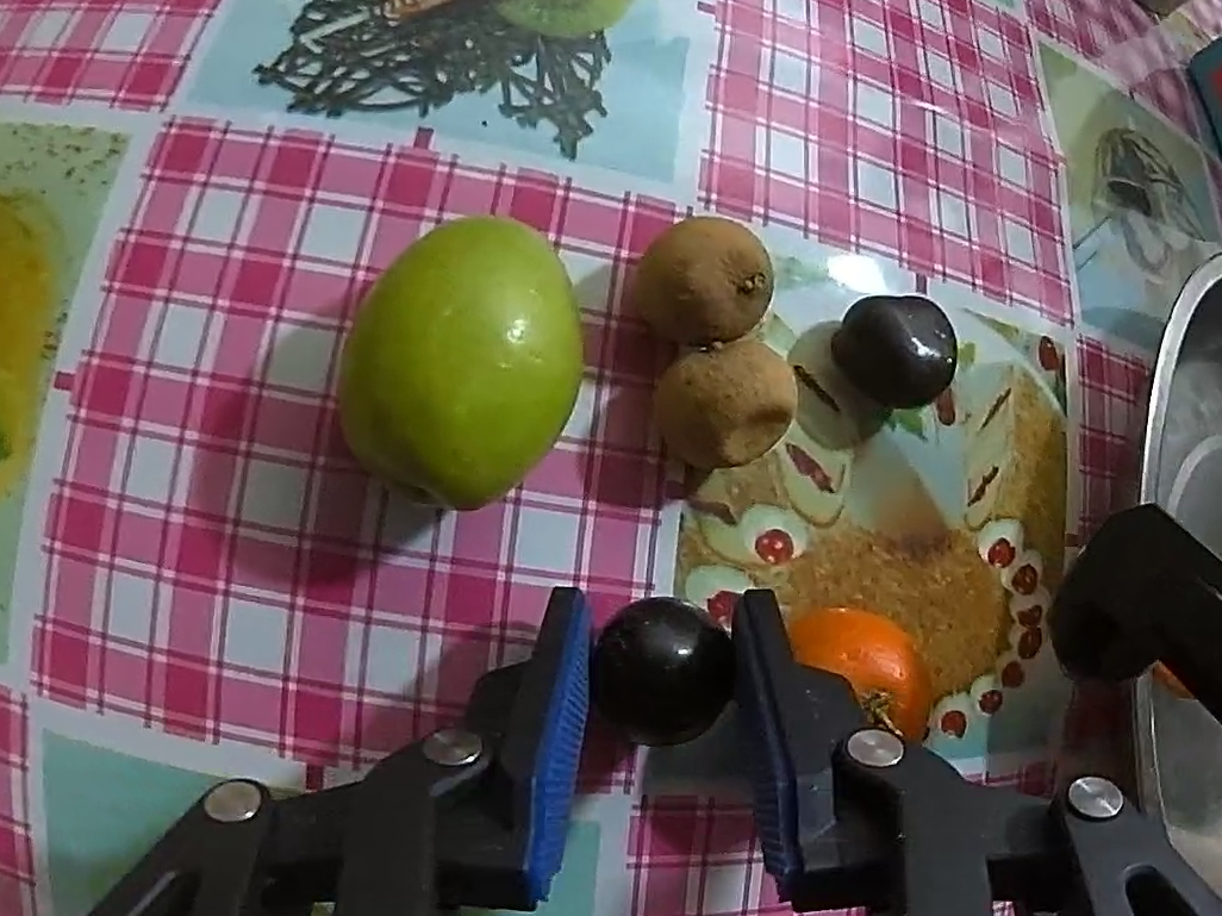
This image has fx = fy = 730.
1. To reach the green fruit located at (459,386), which way would the orange located at (855,645) need to slide across the image, right or left?
left
2. To get to the orange located at (855,645), what vertical direction in the photo does the green fruit located at (459,386) need to move in?
down
3. is a 3.1 inches opening between the fingers wide enough for the green fruit located at (459,386)?
yes
